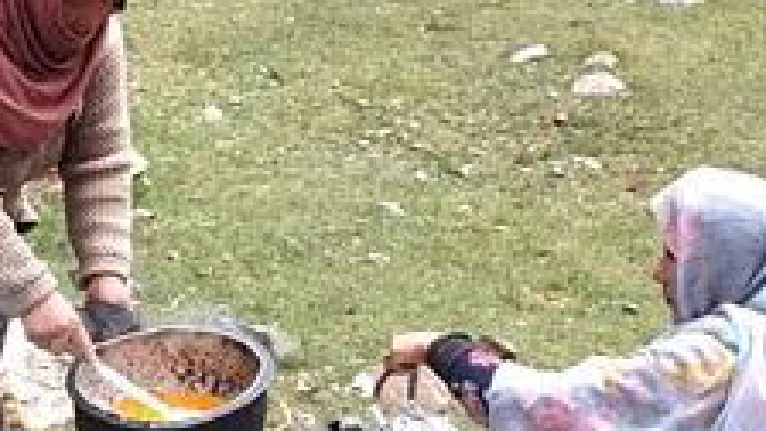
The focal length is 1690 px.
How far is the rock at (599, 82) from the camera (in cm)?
757.6
